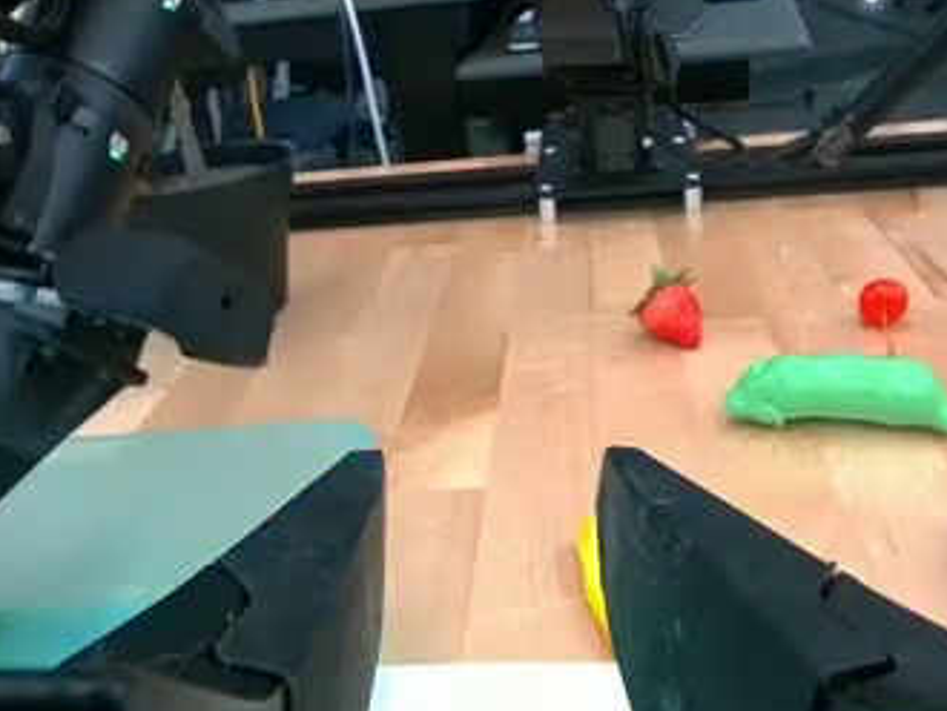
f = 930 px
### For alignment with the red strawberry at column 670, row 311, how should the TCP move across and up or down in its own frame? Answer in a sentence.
Go 125mm to the right and 104mm down.

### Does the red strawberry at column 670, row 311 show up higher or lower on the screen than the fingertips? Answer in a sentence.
The red strawberry at column 670, row 311 is higher in the frame.

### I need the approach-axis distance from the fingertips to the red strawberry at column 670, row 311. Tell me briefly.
373mm ahead.

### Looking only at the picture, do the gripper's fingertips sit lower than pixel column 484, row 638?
No.

